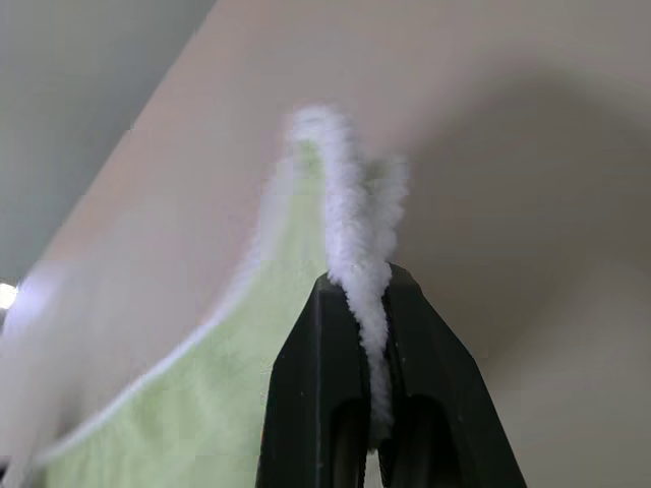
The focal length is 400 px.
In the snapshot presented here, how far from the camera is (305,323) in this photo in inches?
2.68

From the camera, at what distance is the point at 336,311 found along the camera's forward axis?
6.8 cm

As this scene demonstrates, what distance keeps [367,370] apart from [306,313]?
0.047 ft

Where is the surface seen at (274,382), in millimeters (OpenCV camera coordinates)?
(-7, 21, 61)

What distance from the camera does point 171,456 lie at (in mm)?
232

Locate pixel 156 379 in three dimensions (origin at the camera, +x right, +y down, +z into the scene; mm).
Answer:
(-109, 91, 266)

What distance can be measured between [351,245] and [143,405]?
0.822ft

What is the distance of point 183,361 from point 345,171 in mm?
202

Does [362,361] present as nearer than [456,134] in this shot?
Yes

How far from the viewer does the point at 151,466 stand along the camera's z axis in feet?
0.795

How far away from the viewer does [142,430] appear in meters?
0.260

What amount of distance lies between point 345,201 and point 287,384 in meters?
0.040

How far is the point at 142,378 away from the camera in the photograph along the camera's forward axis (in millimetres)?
281

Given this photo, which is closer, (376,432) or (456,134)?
(376,432)

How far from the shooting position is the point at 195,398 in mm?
231

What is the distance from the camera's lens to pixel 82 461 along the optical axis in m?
0.311

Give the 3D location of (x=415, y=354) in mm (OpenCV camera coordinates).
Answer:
(15, 17, 62)

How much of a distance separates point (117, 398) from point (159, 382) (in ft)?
0.229

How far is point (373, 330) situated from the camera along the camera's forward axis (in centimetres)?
6.6
